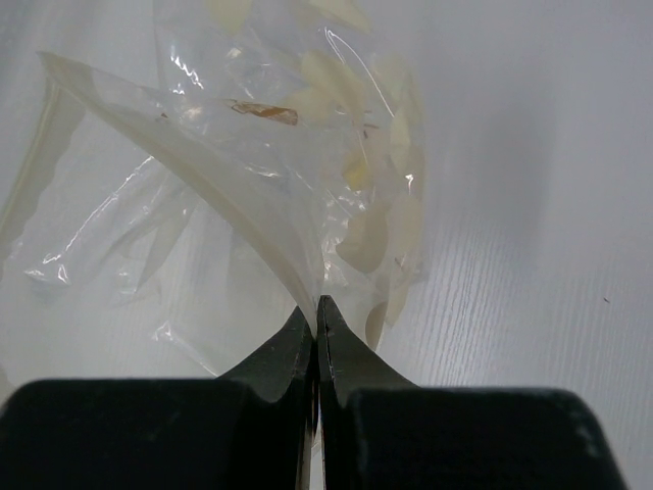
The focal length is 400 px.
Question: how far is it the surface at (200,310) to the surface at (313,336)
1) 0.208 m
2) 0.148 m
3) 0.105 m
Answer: 1)

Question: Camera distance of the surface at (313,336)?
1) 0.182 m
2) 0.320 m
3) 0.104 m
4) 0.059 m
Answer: 3)

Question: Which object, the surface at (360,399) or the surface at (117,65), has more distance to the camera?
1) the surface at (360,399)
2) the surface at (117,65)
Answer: 2)

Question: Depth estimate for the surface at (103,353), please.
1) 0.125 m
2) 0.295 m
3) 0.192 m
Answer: 2)

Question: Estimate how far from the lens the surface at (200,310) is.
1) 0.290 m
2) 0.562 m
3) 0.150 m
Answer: 1)

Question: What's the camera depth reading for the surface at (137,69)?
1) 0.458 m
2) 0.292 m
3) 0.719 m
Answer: 2)

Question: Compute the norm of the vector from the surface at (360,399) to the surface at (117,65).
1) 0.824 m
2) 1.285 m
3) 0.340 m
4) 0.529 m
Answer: 3)

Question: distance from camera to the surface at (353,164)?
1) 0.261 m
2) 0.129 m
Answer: 1)

